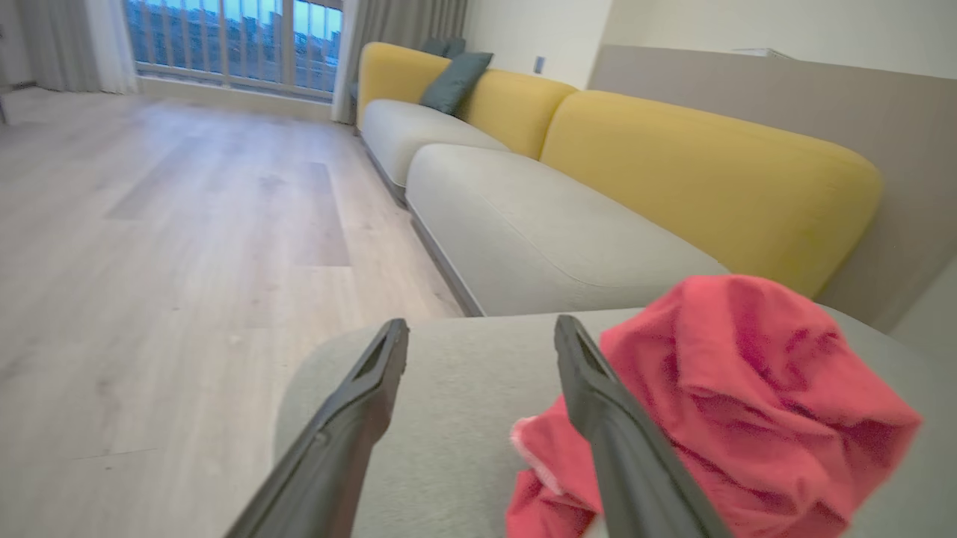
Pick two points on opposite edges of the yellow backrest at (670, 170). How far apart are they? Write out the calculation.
Real size: about 118.7 cm
Opposite edges: (548, 131), (862, 233)
Size in the image = sqrt((862 - 548)^2 + (233 - 131)^2) = 330 px
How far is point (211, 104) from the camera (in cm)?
294.5
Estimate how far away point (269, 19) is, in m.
3.056
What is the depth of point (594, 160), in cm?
147.4
